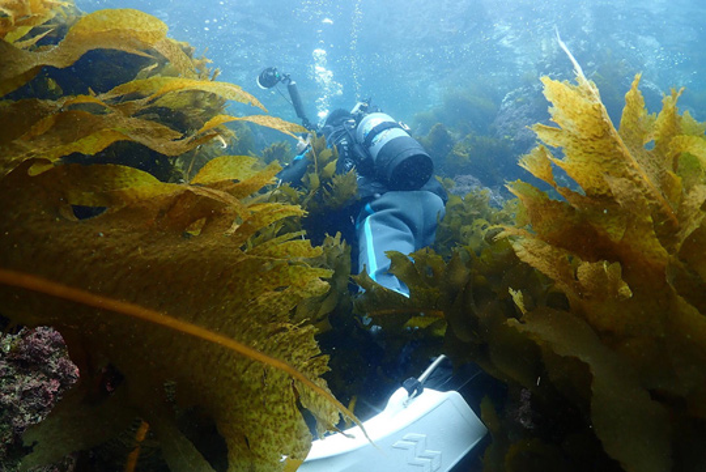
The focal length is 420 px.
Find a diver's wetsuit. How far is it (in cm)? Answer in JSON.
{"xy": [382, 216], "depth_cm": 189.1}
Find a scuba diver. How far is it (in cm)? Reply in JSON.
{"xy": [381, 181], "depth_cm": 213.4}
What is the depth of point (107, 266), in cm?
59.9
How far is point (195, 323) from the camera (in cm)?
60.8
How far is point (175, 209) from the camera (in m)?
0.64
